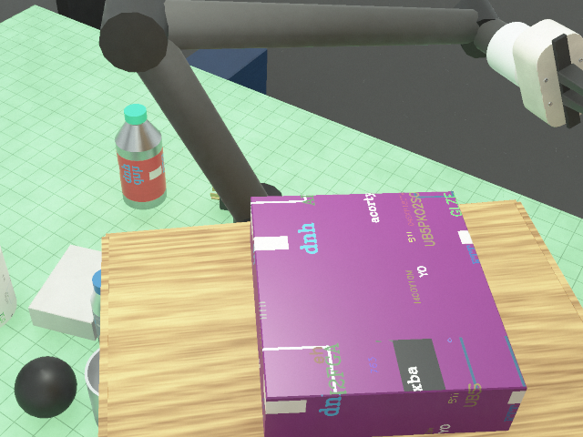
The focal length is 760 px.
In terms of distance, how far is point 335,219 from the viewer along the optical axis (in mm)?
527

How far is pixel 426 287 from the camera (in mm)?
485

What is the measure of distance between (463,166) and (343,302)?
2151 millimetres

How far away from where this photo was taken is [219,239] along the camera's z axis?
0.572 meters

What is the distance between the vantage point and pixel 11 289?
915 millimetres

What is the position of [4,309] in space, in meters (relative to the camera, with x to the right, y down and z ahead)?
(-0.348, 0.111, 0.903)

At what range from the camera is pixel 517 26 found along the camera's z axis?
36.03 inches

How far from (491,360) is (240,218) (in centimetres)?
39.1

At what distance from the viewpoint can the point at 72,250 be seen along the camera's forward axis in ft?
3.187

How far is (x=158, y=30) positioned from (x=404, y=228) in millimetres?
264

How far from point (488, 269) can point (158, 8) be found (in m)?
0.340

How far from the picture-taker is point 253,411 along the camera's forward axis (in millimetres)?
465

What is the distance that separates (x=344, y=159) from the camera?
119.0 cm

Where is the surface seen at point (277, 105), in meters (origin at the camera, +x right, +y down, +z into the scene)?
(-0.024, -0.193, 1.291)

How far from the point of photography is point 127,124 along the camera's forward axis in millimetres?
1011

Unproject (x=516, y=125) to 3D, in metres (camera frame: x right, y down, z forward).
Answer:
(0.798, -0.331, 2.727)
